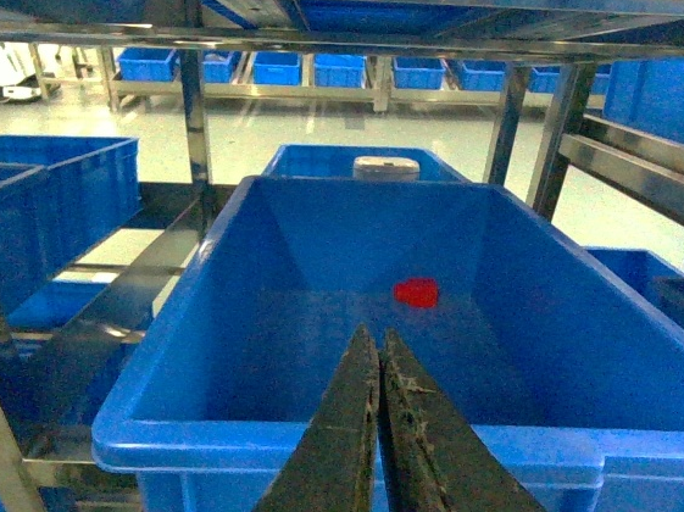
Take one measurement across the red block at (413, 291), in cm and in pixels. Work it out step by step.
Real size: about 6.4 cm
Endpoints: (393, 290), (438, 294)
Size in pixels = sqrt((438 - 393)^2 + (294 - 290)^2) = 45 px
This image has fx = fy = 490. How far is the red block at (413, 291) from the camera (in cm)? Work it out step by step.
Depth = focal length * real size / size in pixels = 490 * 6.4 / 45 = 69.7 cm
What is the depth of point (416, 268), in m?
0.717
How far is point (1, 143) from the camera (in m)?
1.077
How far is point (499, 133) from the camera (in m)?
1.045
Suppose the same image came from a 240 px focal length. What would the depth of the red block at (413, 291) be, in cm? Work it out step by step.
Depth = focal length * real size / size in pixels = 240 * 6.4 / 45 = 34.1 cm
